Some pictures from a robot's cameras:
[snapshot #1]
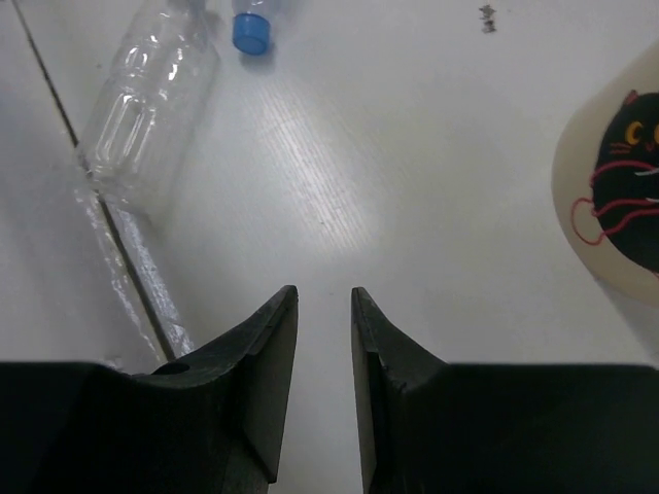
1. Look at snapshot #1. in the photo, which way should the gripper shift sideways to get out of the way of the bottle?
right
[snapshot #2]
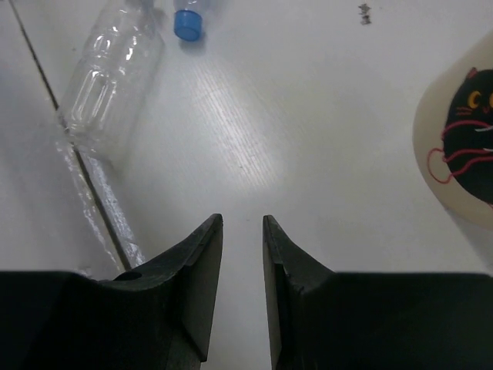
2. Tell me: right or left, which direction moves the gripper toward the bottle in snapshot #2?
left
